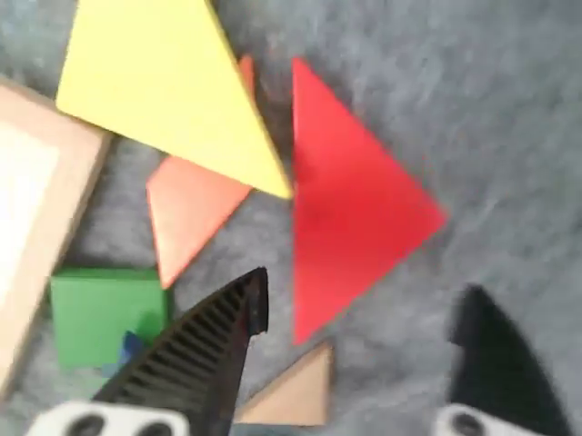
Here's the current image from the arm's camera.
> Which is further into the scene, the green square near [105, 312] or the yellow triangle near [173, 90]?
the green square
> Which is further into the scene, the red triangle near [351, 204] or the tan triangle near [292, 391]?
the tan triangle
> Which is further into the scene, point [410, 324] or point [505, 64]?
point [410, 324]
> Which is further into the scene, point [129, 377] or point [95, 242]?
point [95, 242]
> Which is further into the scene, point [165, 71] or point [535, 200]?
point [535, 200]
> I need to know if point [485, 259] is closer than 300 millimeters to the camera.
yes
